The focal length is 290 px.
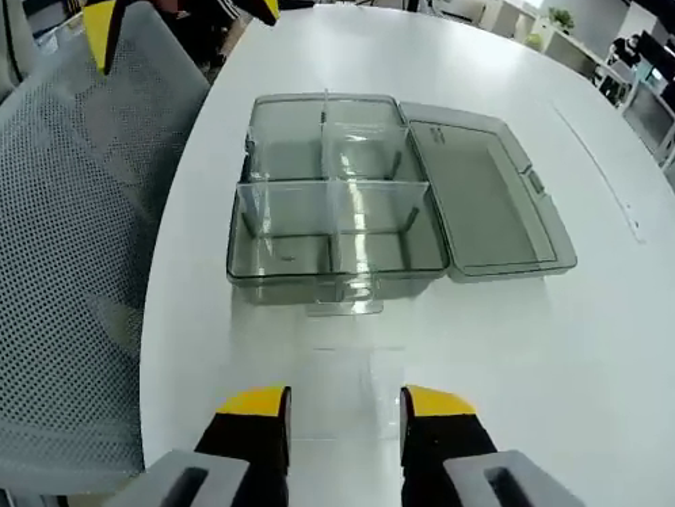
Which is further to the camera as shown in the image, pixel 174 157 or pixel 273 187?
pixel 174 157

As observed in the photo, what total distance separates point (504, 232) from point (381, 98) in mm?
149

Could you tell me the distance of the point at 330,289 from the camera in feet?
0.472

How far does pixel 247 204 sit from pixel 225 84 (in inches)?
9.82

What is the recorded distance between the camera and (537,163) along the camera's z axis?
0.271 m

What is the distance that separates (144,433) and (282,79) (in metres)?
0.384

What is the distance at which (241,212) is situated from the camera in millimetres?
162

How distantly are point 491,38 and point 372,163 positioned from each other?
2.489ft

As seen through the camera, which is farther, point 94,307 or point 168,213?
point 168,213

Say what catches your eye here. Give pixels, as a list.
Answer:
- grey mesh chair (42,243)
- clear compartment box (340,222)
- clear divider (347,396)

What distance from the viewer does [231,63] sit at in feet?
1.103

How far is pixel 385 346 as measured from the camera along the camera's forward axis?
0.167 m

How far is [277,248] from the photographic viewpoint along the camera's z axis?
0.194m

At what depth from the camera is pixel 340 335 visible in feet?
0.554

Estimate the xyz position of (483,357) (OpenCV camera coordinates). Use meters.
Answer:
(0.098, 0.069, 0.166)

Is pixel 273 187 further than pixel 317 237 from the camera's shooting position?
No

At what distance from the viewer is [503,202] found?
0.213 m

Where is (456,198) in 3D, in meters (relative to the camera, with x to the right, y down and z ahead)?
(0.091, -0.043, 0.205)
